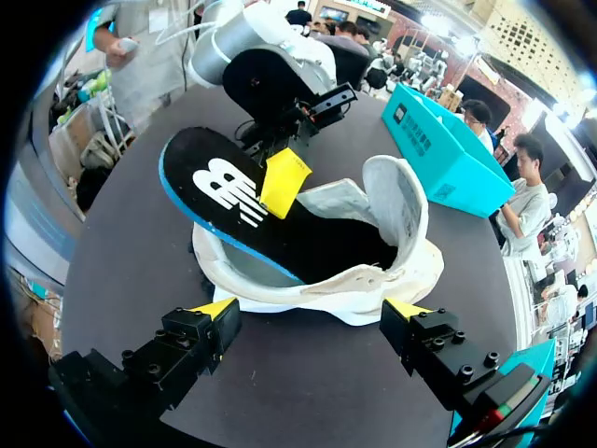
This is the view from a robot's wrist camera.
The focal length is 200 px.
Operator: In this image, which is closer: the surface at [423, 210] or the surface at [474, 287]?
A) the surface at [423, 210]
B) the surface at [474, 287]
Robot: A) the surface at [423, 210]
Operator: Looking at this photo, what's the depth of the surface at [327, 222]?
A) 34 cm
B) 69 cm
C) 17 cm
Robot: C) 17 cm
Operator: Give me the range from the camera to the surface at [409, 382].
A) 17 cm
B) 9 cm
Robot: A) 17 cm
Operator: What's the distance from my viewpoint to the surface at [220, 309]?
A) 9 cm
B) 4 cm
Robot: A) 9 cm
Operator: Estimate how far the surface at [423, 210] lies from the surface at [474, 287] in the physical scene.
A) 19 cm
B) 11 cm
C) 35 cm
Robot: C) 35 cm
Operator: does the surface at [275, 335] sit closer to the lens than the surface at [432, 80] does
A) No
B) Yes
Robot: B) Yes
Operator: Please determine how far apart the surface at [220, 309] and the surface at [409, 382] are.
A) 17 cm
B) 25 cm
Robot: B) 25 cm
